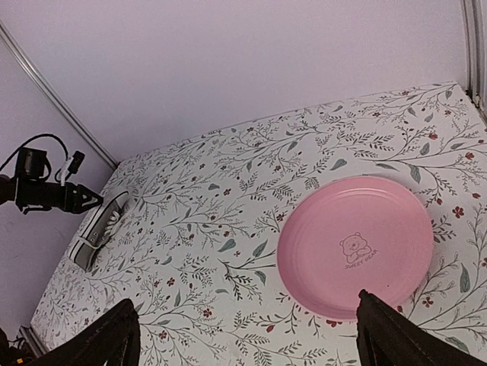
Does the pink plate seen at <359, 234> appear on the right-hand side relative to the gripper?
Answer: yes
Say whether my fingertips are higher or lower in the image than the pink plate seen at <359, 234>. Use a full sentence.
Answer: In the image, the fingertips appear lower than the pink plate seen at <359, 234>.
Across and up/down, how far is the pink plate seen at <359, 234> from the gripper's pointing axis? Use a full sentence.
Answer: To center the pink plate seen at <359, 234> on the tool axis, the gripper moves 147 mm to the right and 104 mm down.
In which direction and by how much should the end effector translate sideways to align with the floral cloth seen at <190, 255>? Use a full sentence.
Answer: With respect to the gripper tips, the lateral displacement of the floral cloth seen at <190, 255> is 94 mm to the left.
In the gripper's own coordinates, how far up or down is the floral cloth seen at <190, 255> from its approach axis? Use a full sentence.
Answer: For the arm to point straight at the floral cloth seen at <190, 255>, its up/down shift in the end effector's frame is 213 mm down.
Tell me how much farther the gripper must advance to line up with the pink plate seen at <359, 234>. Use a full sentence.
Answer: Along the gripper's pointing direction, the pink plate seen at <359, 234> lies ahead of the fingertips by 186 mm.
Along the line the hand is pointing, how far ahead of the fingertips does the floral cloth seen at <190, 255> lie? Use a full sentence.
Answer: To be level with the floral cloth seen at <190, 255>, the gripper must still advance 276 mm.
